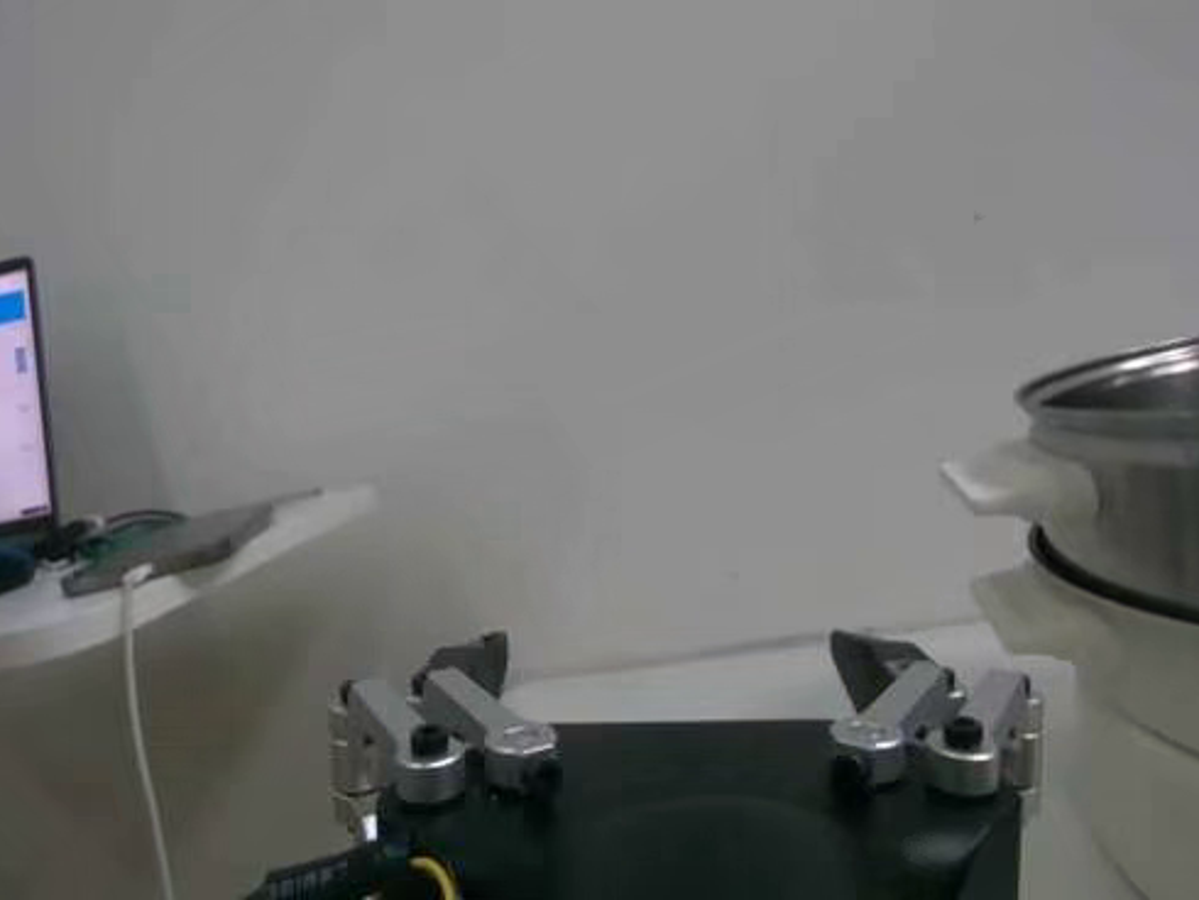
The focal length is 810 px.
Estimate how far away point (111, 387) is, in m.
0.778
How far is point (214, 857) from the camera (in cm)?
84.3
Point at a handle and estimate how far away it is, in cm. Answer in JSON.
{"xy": [1021, 483], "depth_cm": 31.8}
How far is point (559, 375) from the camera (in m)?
0.703
